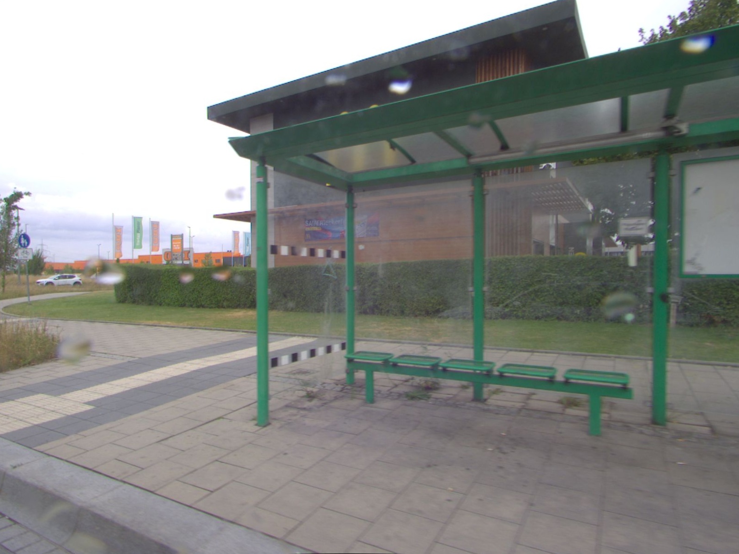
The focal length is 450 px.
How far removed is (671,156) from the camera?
12.5ft

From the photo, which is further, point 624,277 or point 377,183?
point 624,277

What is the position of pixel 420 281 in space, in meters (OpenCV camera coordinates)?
(1.27, 0.11, 11.63)

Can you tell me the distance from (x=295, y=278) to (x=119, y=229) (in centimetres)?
5741

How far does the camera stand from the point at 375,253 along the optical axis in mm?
19258

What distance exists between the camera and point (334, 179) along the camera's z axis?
15.9ft

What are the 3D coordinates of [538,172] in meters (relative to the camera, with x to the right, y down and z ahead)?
(1.56, -0.93, 4.31)

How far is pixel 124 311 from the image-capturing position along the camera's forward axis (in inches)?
594

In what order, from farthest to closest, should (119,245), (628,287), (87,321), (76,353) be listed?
(119,245), (87,321), (628,287), (76,353)

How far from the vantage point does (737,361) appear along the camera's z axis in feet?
19.7

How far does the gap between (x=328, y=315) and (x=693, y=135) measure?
386 inches

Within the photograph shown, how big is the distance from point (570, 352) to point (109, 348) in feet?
25.4

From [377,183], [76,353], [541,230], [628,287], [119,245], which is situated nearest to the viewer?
[541,230]

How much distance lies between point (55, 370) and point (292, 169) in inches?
190

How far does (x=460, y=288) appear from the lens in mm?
11165

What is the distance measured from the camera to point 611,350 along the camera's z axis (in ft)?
22.6

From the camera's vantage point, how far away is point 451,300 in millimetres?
11255

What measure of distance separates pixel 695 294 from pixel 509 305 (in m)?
3.41

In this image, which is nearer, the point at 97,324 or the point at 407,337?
the point at 407,337

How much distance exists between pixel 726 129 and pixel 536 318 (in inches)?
282

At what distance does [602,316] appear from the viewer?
9906 millimetres

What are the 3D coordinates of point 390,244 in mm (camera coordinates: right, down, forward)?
(834, -1286, 18906)

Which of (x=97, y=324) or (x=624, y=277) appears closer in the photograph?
(x=624, y=277)
